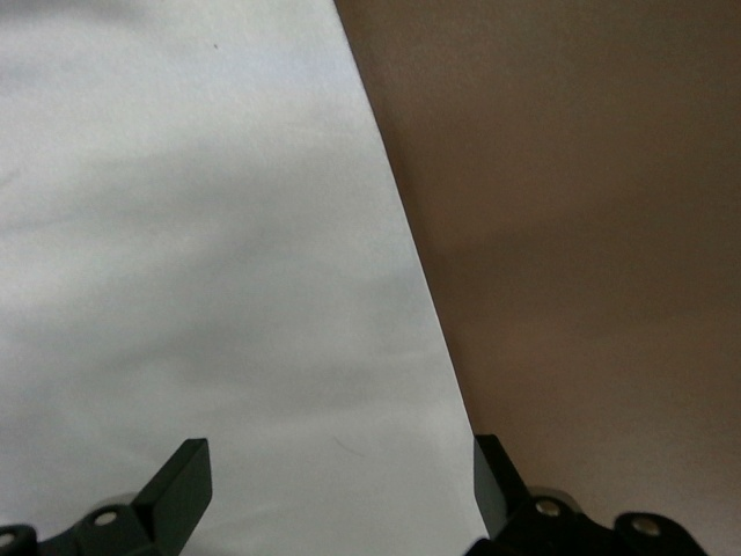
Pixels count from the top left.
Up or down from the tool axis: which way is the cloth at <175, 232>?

Up.

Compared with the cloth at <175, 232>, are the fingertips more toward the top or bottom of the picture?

Bottom.

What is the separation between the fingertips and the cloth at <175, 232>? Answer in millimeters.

Roughly 118 millimeters.

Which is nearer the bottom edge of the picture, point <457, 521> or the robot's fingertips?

Point <457, 521>.

